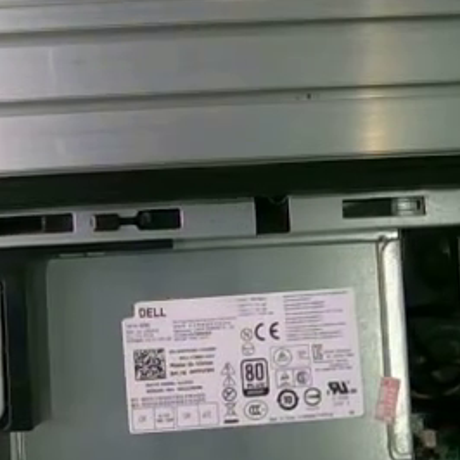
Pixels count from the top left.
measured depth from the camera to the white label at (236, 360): 8.7in
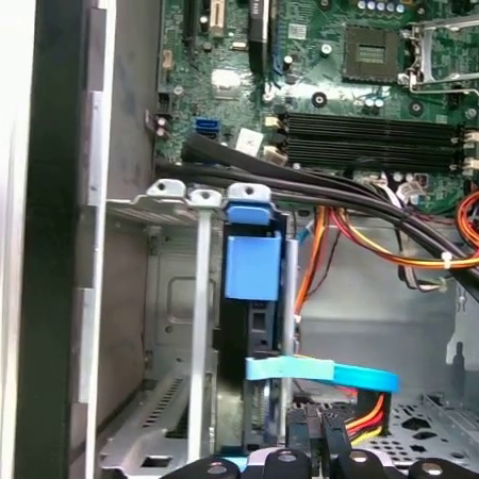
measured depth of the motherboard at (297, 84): 12.5in
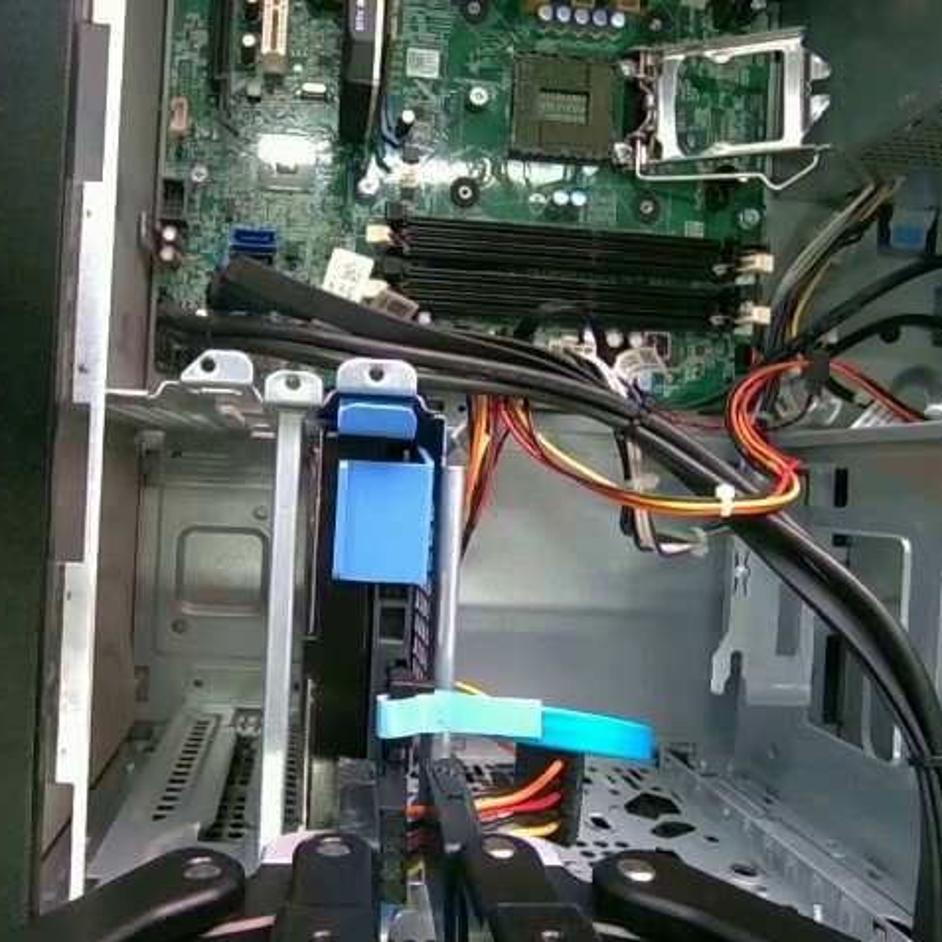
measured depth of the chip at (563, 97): 12.4in
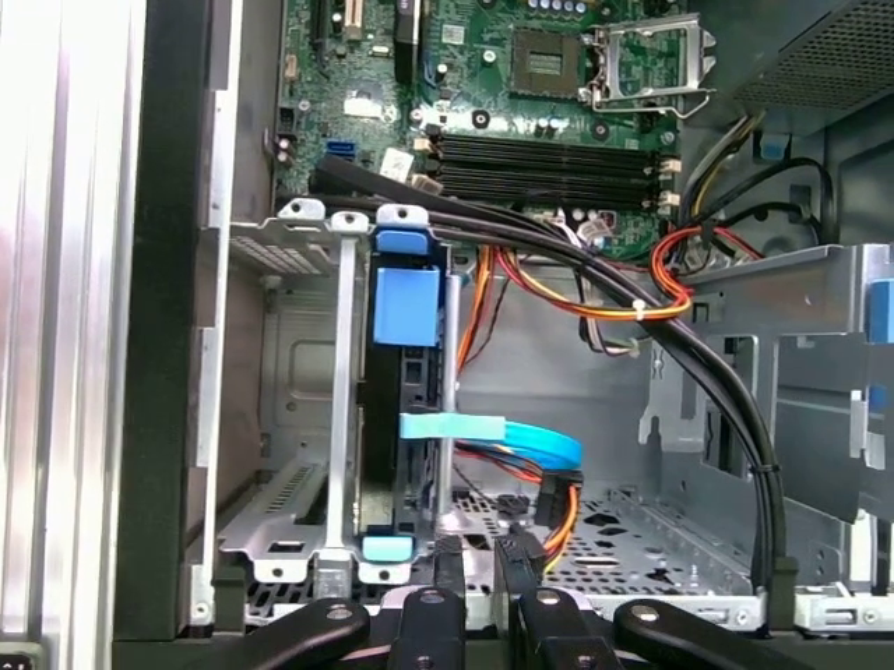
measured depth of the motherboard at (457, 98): 13.2in
